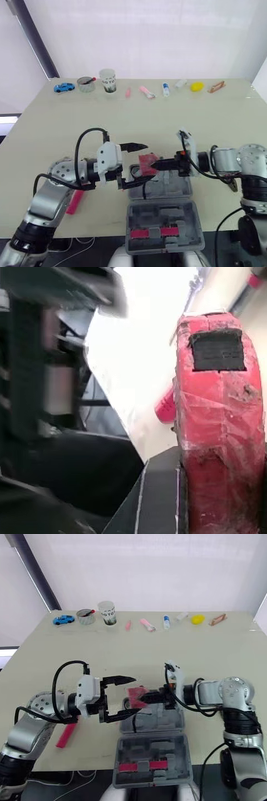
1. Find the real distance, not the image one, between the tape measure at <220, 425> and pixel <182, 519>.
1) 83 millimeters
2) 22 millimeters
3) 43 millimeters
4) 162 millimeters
2
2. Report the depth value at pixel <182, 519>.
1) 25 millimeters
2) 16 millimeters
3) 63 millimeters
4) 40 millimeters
3
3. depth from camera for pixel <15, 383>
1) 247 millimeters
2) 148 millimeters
2
